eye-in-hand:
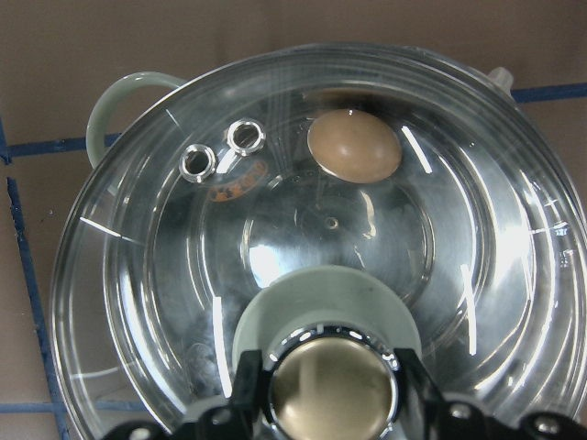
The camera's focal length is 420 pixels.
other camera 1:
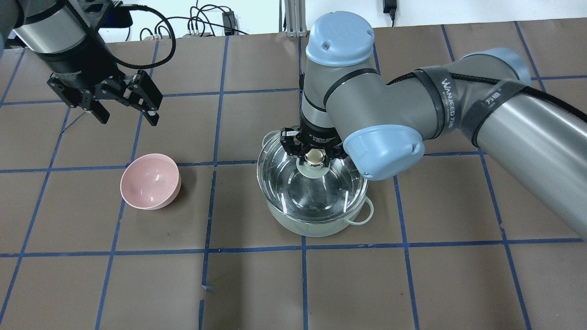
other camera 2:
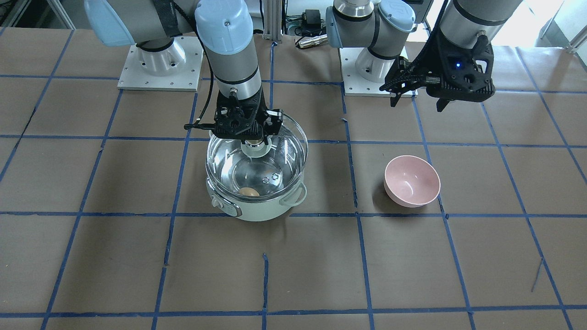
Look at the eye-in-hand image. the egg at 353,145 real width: 0.060m
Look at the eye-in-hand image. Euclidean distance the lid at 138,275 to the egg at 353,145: 0.138m
